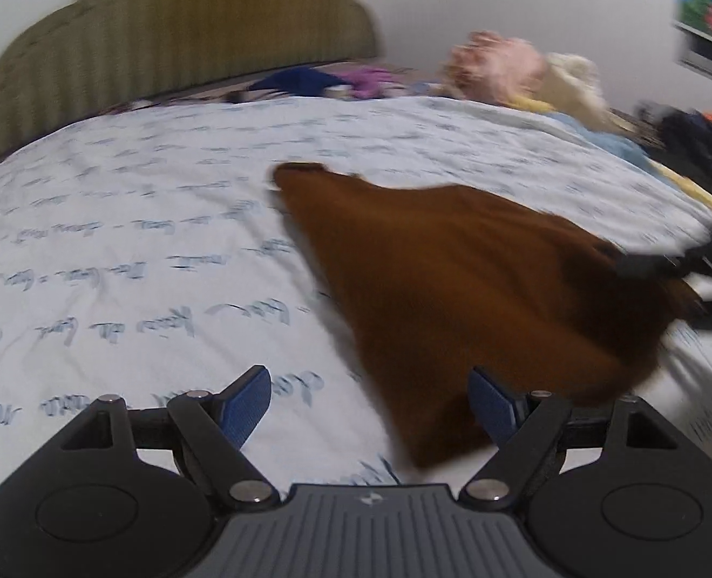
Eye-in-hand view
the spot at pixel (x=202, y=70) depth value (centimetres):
111.1
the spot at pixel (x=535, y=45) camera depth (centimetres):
169.5
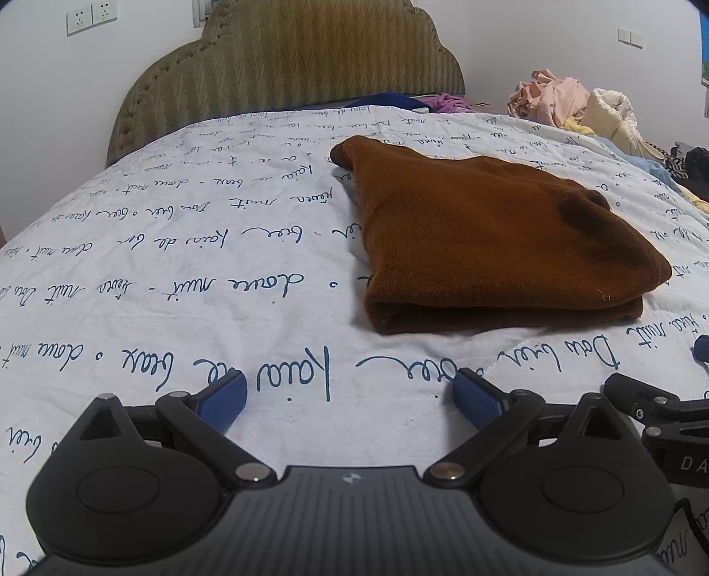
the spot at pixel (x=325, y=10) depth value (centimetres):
98.6
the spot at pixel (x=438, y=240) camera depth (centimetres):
17.4
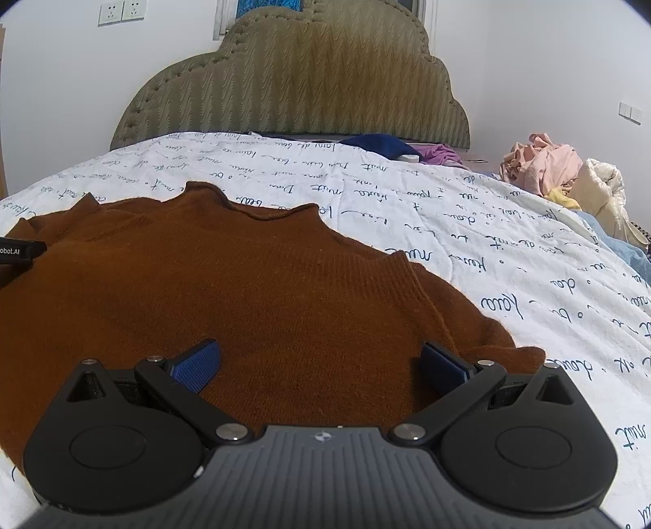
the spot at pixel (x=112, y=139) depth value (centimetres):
77.5
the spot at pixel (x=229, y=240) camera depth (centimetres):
24.2
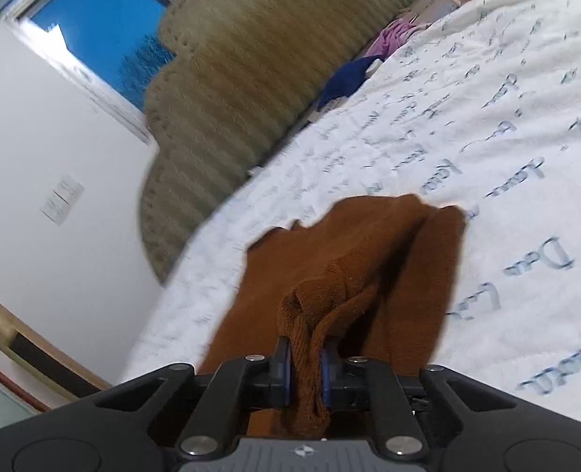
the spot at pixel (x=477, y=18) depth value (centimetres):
40.7
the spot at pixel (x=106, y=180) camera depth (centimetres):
115.1
